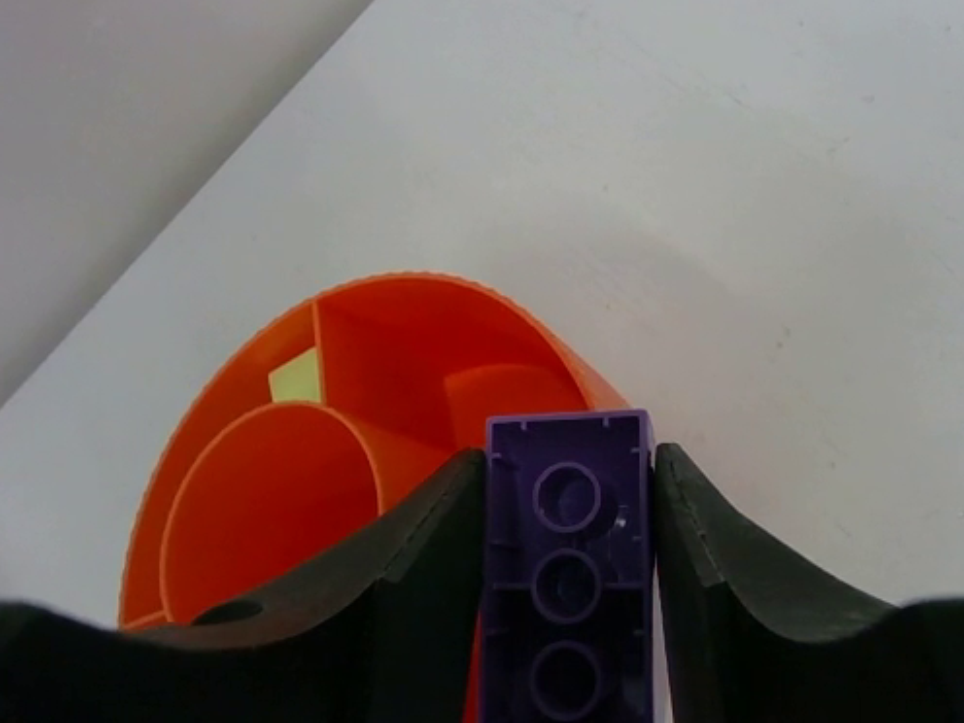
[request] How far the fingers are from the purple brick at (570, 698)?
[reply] 1.7 inches
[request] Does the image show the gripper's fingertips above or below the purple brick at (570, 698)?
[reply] above
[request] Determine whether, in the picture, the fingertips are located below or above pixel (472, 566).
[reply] above
